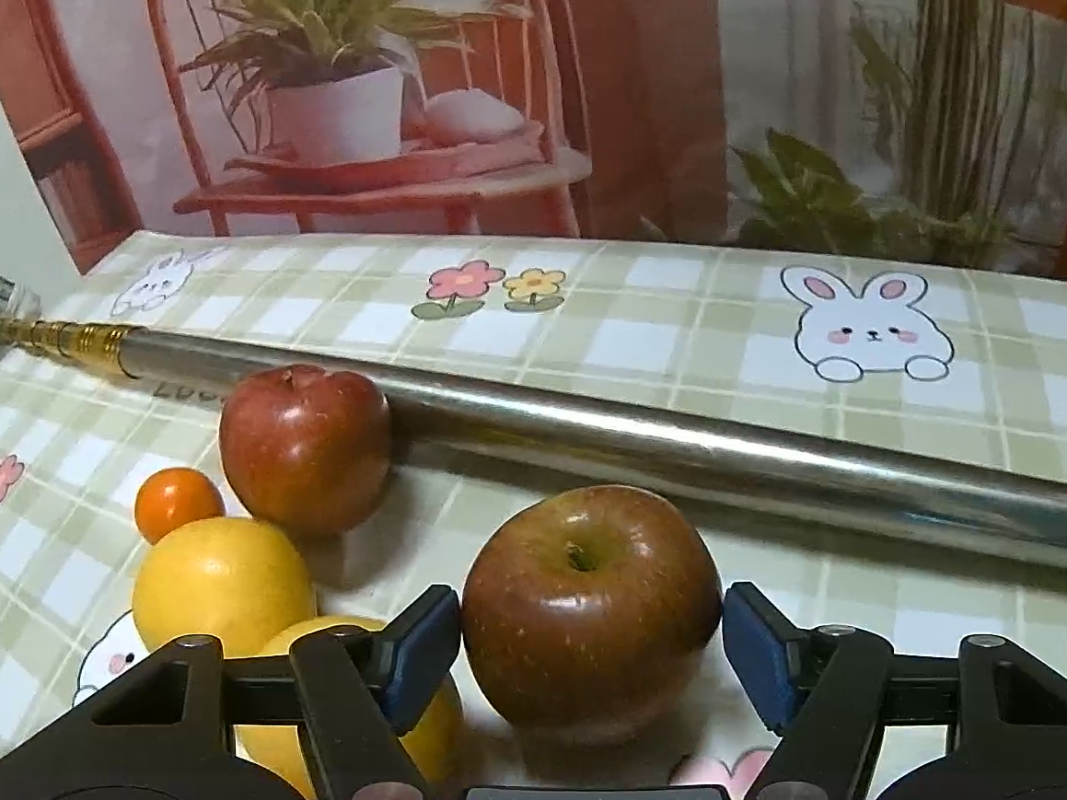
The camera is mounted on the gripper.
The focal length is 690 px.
* **the dark red apple located at <589, 609> - width (cm):** 5.3
* **the dark red apple located at <589, 609> to the large yellow round citrus fruit located at <226, 576> straight line (cm):** 11.3
* **the dark red apple located at <589, 609> depth from viewpoint (cm):** 12.2
* **the large yellow round citrus fruit located at <226, 576> camera distance (cm):** 17.1
